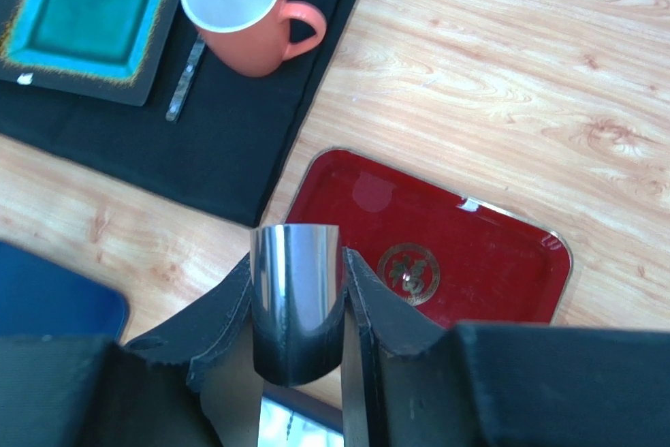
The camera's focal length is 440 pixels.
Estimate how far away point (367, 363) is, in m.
0.067
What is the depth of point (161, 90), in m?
0.450
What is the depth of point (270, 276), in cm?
11.0
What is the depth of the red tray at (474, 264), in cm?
37.6
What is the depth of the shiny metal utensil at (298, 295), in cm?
10.7
